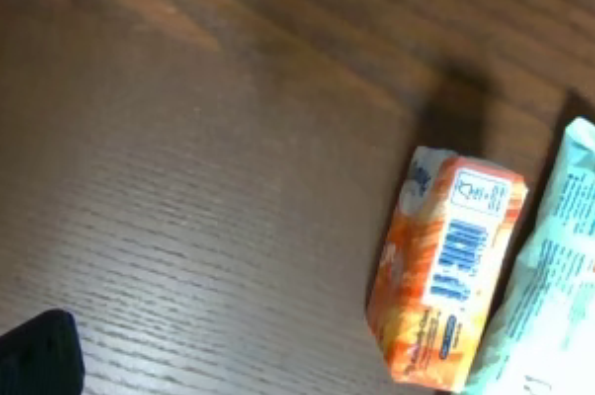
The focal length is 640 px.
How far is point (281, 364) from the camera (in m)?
0.252
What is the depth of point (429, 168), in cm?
22.5
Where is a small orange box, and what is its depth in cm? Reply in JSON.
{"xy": [455, 214], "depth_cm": 20.3}
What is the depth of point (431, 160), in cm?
23.0
